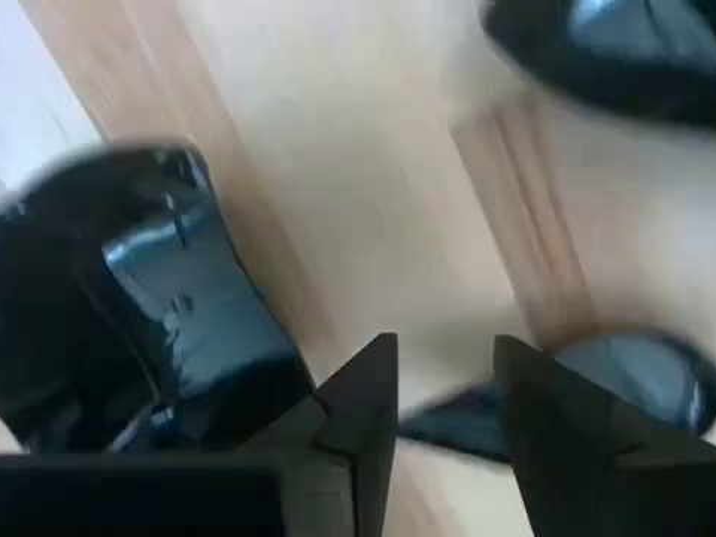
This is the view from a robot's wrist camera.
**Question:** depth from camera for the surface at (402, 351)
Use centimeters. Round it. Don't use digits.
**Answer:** Fifteen centimetres

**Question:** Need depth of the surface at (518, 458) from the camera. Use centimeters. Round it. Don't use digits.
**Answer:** Nine centimetres

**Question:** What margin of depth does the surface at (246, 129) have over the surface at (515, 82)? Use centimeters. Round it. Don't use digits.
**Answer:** Two centimetres

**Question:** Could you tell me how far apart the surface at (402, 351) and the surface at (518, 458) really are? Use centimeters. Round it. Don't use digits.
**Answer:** Seven centimetres

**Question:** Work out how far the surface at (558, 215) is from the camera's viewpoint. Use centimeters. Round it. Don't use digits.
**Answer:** Thirteen centimetres

